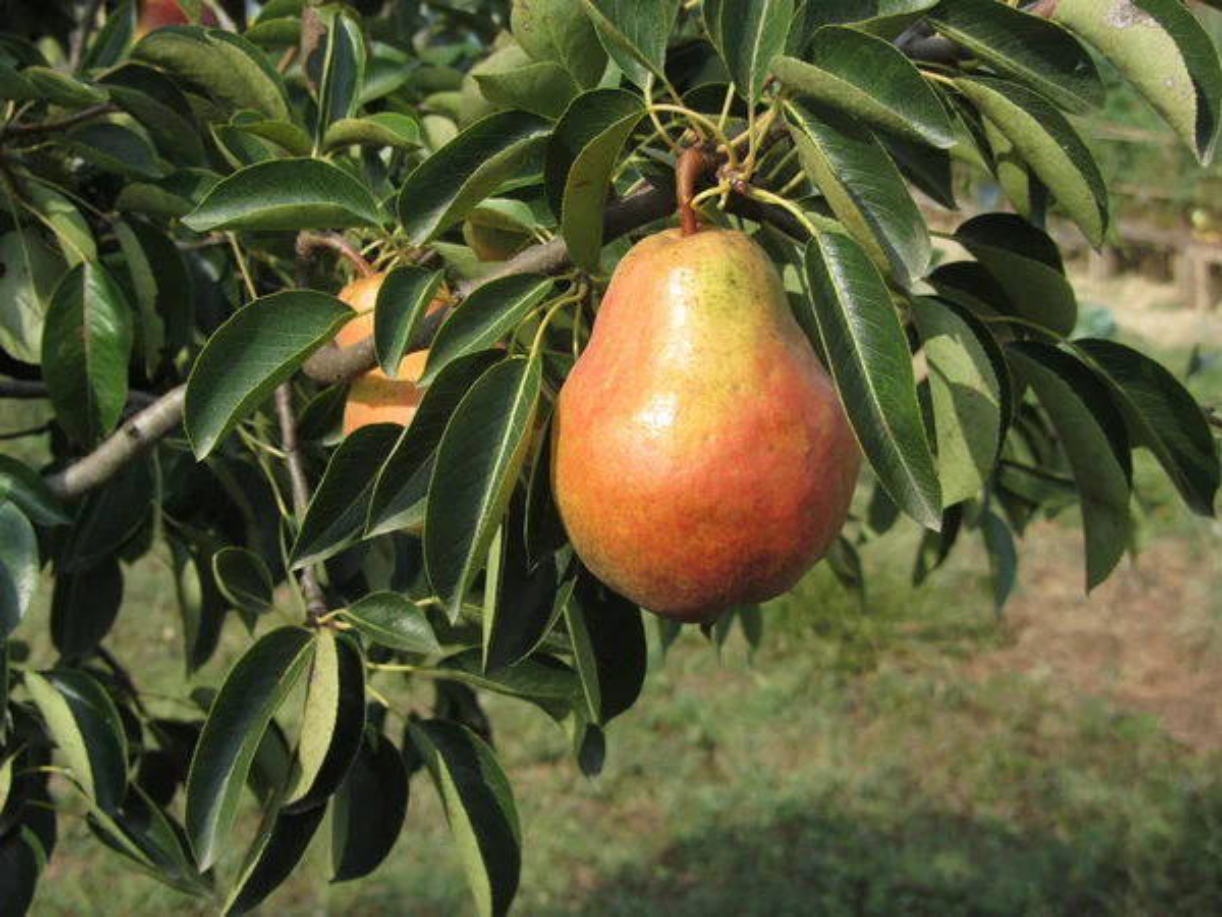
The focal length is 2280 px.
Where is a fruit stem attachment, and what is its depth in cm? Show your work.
Location: (687, 186)
Opposite edges: (685, 237), (691, 147)
Apparent span = sqrt((691 - 685)^2 + (237 - 147)^2) = 90 px
True span ≈ 2.5 cm
Distance from the camera = focal length * true span / apparent span = 2280 * 2.5 / 90 = 63.3 cm
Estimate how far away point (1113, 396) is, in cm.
71.6
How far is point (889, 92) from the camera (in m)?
0.58
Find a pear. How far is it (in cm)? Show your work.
Location: (699, 433)
Opposite edges: (695, 233), (707, 616)
Apparent span = sqrt((707 - 695)^2 + (616 - 233)^2) = 383 px
True span ≈ 10.2 cm
Distance from the camera = focal length * true span / apparent span = 2280 * 10.2 / 383 = 60.7 cm
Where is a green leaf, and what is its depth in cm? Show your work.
Location: (872, 371)
Opposite edges: (825, 235), (925, 526)
Apparent span = sqrt((925 - 825)^2 + (526 - 235)^2) = 308 px
True span ≈ 8.0 cm
Distance from the camera = focal length * true span / apparent span = 2280 * 8.0 / 308 = 59.2 cm
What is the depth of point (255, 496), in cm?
89.1
